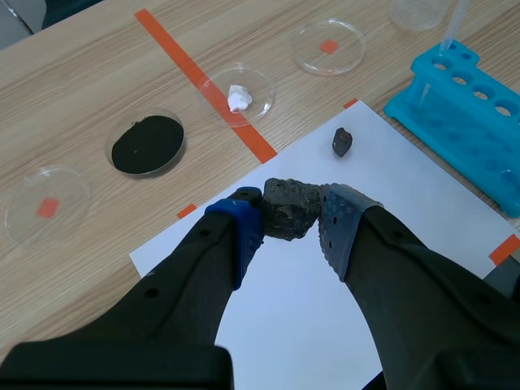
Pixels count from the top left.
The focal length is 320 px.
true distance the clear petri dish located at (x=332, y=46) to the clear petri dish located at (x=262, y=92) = 111 millimeters.
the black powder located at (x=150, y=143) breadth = 80 millimeters.
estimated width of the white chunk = 26 millimeters.
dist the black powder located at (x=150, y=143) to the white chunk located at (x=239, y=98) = 109 millimeters.
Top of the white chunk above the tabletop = 17 millimeters.
